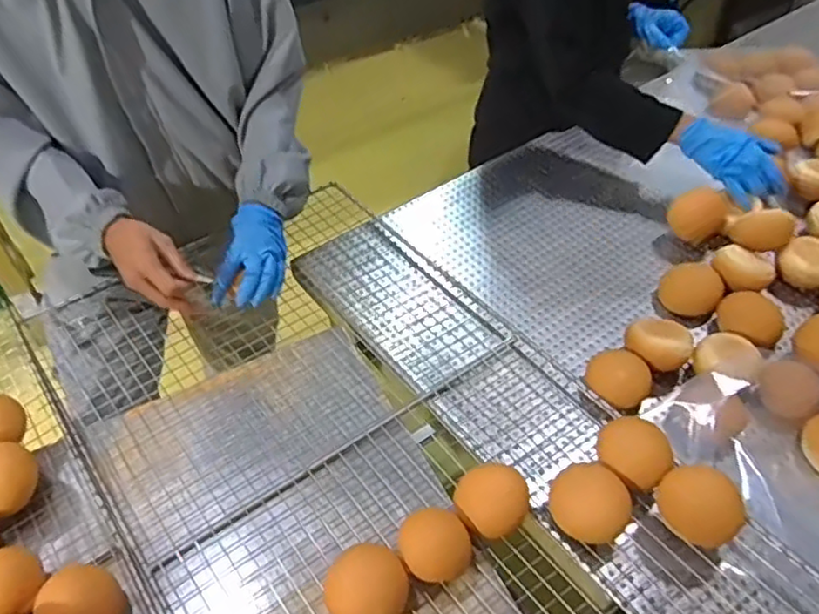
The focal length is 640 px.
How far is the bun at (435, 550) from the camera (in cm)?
66.7
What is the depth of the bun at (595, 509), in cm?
68.6
